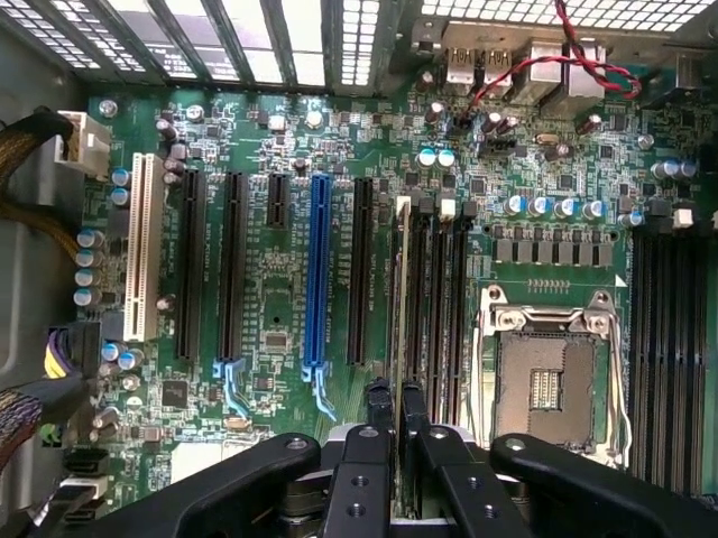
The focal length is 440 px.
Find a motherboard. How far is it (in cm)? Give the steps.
Pixel: (290, 251)
Edges: (75, 299), (631, 295)
Apparent span = sqrt((631 - 75)^2 + (299 - 295)^2) = 556 px
Physical span ≈ 27.1 cm
Distance = focal length * physical span / apparent span = 440 * 27.1 / 556 = 21.4 cm
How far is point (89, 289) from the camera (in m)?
0.20
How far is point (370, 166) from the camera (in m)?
0.22
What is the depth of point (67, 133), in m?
0.17
